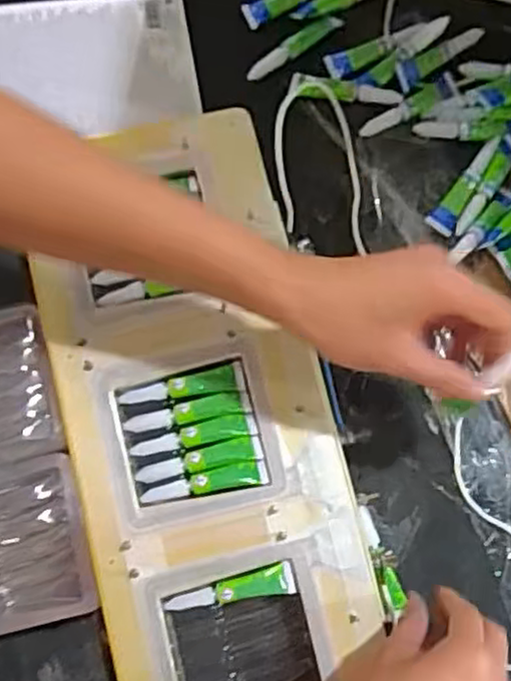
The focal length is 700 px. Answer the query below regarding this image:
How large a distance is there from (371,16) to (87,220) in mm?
319

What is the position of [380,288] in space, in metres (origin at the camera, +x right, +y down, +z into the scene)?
(0.063, -0.024, 0.355)

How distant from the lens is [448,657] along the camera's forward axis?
33.5 centimetres

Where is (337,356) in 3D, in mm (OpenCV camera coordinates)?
(43, 10, 368)

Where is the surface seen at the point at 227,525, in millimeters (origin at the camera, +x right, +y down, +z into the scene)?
(-18, 118, 432)

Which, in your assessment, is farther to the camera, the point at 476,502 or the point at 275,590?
the point at 476,502

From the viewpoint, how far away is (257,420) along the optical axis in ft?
1.482

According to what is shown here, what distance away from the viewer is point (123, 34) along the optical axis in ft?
1.804

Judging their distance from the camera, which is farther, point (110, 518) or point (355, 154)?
point (355, 154)

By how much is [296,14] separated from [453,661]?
468 mm

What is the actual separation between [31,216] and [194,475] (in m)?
0.183

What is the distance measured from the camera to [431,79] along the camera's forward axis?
0.544 metres

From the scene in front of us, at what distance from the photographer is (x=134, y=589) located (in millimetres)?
421

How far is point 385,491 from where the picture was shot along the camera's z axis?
0.470m

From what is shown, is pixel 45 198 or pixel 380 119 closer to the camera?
pixel 45 198

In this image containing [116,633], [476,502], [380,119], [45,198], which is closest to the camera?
[45,198]

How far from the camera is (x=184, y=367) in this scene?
0.460 metres

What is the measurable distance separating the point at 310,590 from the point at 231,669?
7.1cm

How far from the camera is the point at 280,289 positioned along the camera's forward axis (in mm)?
357

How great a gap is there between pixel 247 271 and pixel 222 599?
20.6 cm

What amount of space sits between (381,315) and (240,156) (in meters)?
0.197

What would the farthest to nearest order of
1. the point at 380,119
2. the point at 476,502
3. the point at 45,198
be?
the point at 380,119 → the point at 476,502 → the point at 45,198

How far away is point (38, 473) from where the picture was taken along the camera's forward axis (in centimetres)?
45.0
